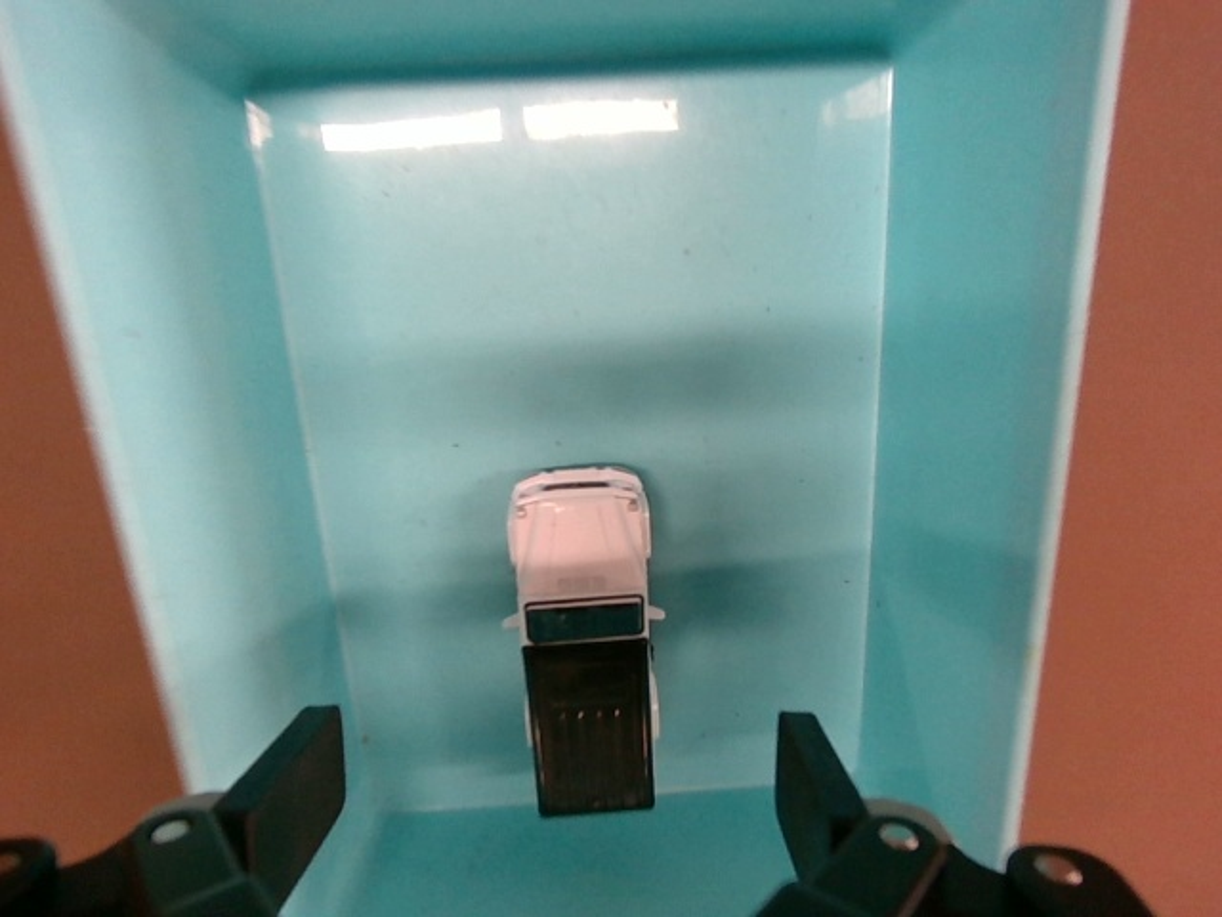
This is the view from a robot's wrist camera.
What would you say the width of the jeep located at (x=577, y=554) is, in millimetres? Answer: Roughly 43 mm.
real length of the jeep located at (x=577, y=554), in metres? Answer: It measures roughly 0.122 m.
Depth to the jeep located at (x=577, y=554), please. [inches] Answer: It's about 10.1 in away.
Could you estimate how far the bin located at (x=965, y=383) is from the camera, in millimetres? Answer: It's 224 mm away.
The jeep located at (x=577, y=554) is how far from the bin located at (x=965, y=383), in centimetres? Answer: About 13.6 cm apart.
